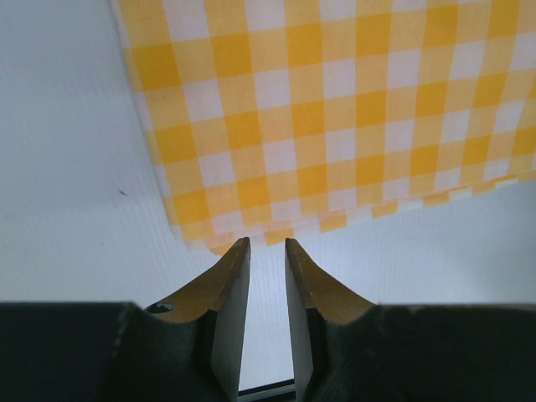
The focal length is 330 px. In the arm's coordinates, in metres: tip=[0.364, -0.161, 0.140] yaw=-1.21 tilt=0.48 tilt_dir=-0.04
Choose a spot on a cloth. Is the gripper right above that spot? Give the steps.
Cloth: pixel (296, 116)
Going straight down, the gripper lands at: (234, 171)
Error right in the picture ≈ 0.048 m
Error up in the picture ≈ 0.041 m
Picture right, in the arm's axes = (cos(yaw), sin(yaw)) = (cos(-1.21), sin(-1.21)) = (0.353, -0.936)
Picture up, in the arm's axes = (-sin(yaw), cos(yaw)) = (0.936, 0.353)
Move = error right × picture right + error up × picture up = 0.048 × (0.353, -0.936) + 0.041 × (0.936, 0.353) = (0.055, -0.030) m
Goal = tip + move = (0.364, -0.161) + (0.055, -0.030) = (0.419, -0.191) m
Length of the move = √(0.055² + (-0.030)²) = 0.063 m
Lined up (within 0.02 m)? 0.063 ≥ 0.02, so no
